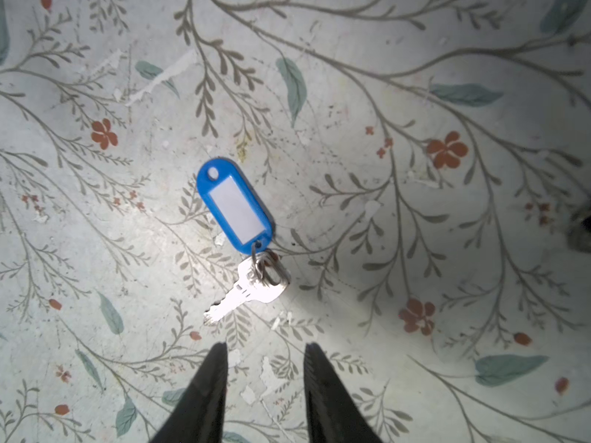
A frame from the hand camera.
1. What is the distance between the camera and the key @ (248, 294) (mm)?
Looks like 131 mm.
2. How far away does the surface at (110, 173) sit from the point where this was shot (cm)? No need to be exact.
About 12 cm.
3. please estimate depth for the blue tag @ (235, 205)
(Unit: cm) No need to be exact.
Approximately 12 cm.
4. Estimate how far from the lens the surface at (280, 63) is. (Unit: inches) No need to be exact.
Roughly 4 in.
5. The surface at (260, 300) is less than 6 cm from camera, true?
No
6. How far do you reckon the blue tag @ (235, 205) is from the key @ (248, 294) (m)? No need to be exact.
Roughly 0.04 m in a straight line.
